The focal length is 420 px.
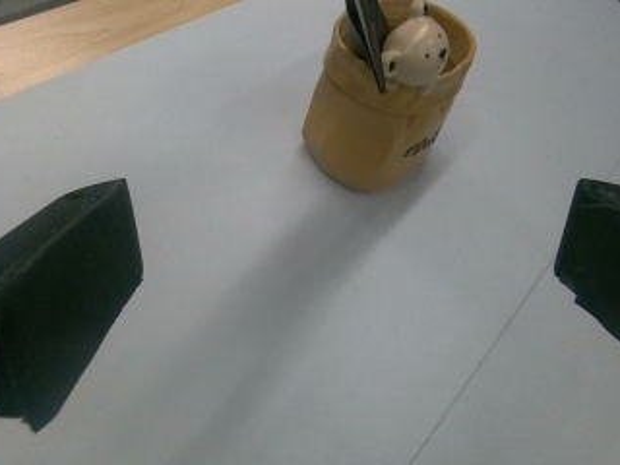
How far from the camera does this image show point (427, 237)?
239 mm

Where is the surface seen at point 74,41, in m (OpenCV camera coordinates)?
(-0.176, -0.143, 0.317)

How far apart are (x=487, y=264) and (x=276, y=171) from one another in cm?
13.3

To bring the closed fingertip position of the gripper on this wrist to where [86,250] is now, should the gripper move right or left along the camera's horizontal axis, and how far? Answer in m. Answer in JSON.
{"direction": "left", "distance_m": 0.045}

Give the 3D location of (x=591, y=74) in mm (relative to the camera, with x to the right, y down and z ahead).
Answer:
(240, -135, 349)

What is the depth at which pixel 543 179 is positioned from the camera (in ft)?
0.905

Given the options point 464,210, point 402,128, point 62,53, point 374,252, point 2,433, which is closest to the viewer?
point 2,433

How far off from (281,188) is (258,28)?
156 millimetres

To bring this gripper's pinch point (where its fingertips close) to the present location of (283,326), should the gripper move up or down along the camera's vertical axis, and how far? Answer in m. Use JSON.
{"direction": "down", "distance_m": 0.050}

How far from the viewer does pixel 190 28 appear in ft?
1.030

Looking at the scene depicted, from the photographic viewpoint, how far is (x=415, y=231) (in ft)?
0.788

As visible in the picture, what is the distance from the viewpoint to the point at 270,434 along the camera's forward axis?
0.177m

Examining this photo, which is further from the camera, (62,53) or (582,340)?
(62,53)

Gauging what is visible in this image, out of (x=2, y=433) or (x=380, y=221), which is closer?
(x=2, y=433)

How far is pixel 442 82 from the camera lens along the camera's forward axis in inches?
7.59

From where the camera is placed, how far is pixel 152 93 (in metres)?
0.273

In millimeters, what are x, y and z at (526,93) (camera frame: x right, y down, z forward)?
(169, -108, 322)

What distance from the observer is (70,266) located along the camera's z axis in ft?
0.218

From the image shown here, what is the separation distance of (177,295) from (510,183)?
0.704 ft

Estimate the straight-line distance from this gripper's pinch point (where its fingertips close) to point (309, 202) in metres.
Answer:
0.136

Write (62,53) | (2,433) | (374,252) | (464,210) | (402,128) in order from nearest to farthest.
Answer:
(2,433) < (402,128) < (374,252) < (464,210) < (62,53)

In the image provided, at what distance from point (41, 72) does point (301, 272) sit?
23.9cm

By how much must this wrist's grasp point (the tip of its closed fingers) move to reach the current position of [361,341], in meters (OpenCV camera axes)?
(0.017, 0.057, 0.095)

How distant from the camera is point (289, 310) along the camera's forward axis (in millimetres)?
206

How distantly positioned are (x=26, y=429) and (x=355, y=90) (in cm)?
20.0

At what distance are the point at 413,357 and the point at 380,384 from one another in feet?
0.072

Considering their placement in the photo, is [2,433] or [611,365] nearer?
[2,433]
